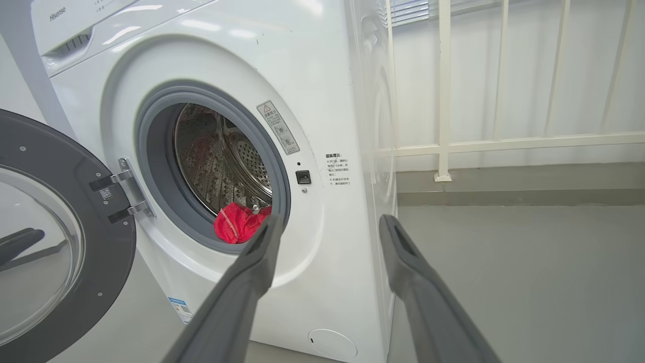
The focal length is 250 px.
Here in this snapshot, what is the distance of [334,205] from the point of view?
0.350 meters

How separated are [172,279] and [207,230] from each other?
7.28 inches

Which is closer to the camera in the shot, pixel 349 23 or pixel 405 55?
pixel 349 23

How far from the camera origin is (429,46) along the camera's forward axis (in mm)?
914

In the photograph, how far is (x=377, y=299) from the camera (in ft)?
1.302

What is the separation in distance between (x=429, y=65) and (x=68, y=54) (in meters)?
1.041

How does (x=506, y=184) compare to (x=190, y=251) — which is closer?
(x=190, y=251)

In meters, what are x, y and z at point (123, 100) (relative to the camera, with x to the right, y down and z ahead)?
(-0.340, -0.142, 0.423)

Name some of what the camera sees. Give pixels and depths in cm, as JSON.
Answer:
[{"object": "open door", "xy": [51, 236], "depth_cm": 40.1}, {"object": "white railing", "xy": [443, 101], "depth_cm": 93.6}]

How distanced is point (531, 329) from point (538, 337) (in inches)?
0.71

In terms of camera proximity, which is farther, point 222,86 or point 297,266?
point 297,266

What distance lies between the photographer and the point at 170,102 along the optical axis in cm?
38.9

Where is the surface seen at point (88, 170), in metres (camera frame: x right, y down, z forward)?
(-0.420, -0.019, 0.441)

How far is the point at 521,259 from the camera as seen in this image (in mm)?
678

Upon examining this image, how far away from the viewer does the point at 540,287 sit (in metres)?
0.588

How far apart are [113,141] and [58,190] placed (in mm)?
124

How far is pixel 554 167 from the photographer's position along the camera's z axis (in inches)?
37.96

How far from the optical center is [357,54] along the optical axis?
286 millimetres
